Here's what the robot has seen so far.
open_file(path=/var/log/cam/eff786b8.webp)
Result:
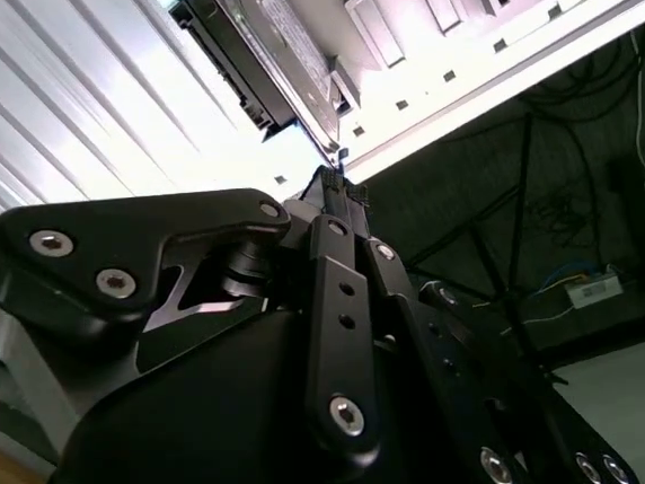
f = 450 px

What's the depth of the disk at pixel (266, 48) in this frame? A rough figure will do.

That's 190 millimetres.

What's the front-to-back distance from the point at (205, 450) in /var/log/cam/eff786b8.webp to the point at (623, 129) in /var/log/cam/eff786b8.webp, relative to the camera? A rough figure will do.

1145 millimetres, approximately.

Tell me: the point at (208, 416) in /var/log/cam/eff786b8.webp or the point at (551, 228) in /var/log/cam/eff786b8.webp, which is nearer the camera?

Pretty sure it's the point at (208, 416) in /var/log/cam/eff786b8.webp.

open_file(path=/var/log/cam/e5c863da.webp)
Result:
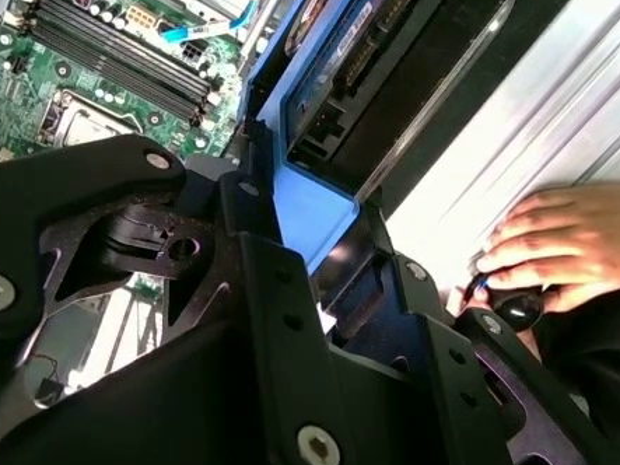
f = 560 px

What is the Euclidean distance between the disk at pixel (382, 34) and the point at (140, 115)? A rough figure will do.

322 millimetres or so.

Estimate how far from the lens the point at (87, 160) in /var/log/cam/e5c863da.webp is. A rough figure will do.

Around 93 millimetres.

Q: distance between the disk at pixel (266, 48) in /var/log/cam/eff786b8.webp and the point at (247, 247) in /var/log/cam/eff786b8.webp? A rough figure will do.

Looks like 120 millimetres.

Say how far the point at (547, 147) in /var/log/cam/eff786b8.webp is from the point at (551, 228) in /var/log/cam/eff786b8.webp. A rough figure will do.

Best guess: 268 millimetres.

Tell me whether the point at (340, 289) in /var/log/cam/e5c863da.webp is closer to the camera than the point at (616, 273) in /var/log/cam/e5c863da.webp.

yes

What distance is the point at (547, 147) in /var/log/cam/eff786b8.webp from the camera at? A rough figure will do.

Looks like 1228 millimetres.

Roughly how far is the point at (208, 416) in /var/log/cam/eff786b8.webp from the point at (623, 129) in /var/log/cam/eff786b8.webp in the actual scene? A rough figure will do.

Straight line: 1443 millimetres.

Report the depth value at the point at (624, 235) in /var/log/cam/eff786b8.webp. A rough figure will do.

That's 1372 millimetres.

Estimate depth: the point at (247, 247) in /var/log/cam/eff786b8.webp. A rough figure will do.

Somewhere near 107 millimetres.

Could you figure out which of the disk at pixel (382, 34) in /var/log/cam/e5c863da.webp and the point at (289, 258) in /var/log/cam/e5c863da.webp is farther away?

The farther one is the disk at pixel (382, 34) in /var/log/cam/e5c863da.webp.

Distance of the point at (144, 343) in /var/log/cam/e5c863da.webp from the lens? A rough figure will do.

The camera is 468 millimetres from the point at (144, 343) in /var/log/cam/e5c863da.webp.

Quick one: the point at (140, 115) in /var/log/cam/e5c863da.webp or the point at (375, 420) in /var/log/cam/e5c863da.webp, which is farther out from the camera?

That's the point at (140, 115) in /var/log/cam/e5c863da.webp.

